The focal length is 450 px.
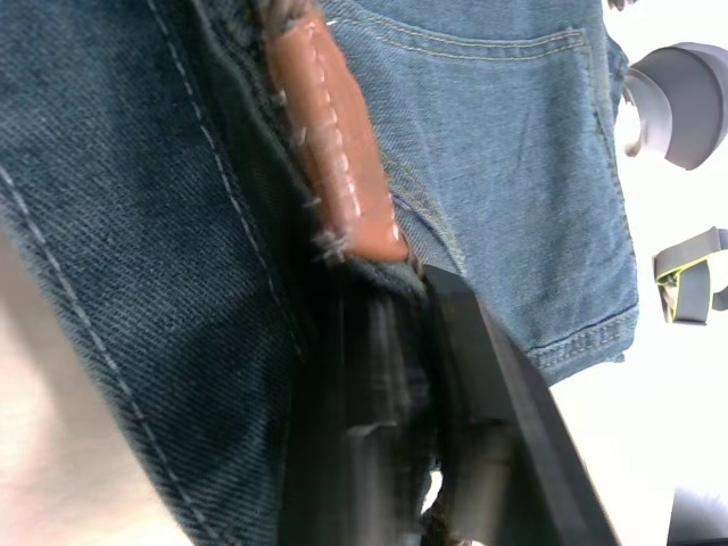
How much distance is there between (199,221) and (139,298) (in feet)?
0.058

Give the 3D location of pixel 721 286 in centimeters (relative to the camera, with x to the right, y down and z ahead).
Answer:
(36.3, 2.1, 44.4)

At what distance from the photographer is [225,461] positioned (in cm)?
7.7

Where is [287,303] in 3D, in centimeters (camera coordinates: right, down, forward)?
(-1.5, 0.7, 8.8)

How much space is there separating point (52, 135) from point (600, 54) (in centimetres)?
25.3

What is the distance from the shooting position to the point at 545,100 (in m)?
0.217

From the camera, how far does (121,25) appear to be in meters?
0.078

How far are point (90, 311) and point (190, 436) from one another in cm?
2.7

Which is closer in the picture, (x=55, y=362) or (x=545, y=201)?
(x=55, y=362)

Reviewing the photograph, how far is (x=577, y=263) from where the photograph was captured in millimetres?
216

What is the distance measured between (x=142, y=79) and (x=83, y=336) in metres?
0.046

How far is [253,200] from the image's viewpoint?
3.44 inches

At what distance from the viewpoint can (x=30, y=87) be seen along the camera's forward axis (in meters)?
0.069

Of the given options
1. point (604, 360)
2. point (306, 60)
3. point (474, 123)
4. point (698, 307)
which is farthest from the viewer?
point (698, 307)

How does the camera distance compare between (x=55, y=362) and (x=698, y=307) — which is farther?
(x=698, y=307)

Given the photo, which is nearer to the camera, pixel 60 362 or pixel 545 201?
pixel 60 362

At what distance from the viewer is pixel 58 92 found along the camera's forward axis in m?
0.072

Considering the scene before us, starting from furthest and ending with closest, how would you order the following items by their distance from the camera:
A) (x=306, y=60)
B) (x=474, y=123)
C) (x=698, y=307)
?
1. (x=698, y=307)
2. (x=474, y=123)
3. (x=306, y=60)

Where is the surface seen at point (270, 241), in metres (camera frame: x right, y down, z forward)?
(-0.018, -0.005, 0.088)

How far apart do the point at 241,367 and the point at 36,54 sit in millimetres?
61

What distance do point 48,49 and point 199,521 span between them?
0.081 m

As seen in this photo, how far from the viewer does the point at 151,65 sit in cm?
8.0

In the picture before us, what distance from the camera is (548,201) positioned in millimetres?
211
